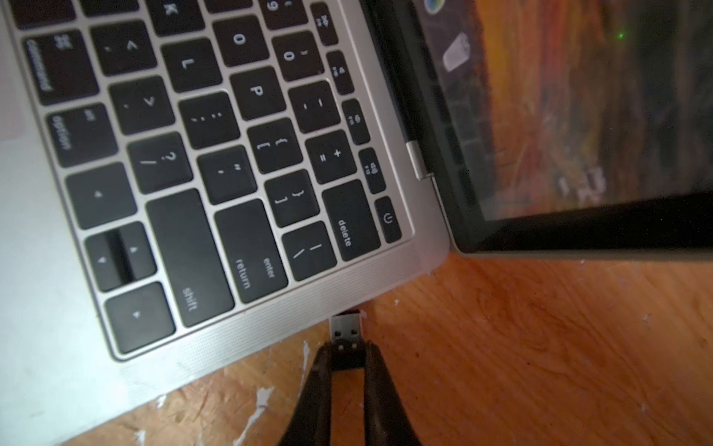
[INFO] the point at (192, 84) camera distance: 86 mm
[INFO] real distance the point at (157, 21) to the point at (276, 216): 74 mm
[INFO] 3D distance between the point at (341, 41) and the wireless mouse receiver at (346, 328): 104 mm
